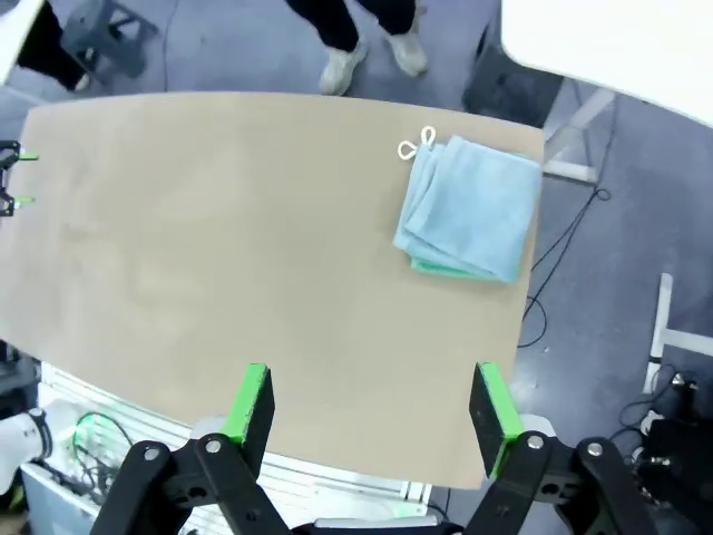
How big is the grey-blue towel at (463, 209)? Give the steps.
True size ≈ 18.9 cm
Edges: (406, 195), (529, 227)
Apparent size = √((529 − 406)² + (227 − 195)²) = 127 px
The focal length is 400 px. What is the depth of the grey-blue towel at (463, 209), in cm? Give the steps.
Depth = focal length × true size ÷ apparent size = 400 × 18.9 ÷ 127 = 59.5 cm
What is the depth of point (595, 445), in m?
0.09
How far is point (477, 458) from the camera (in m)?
0.59
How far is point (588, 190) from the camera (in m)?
1.40
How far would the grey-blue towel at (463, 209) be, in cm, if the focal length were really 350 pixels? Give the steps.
Depth = focal length × true size ÷ apparent size = 350 × 18.9 ÷ 127 = 52.1 cm
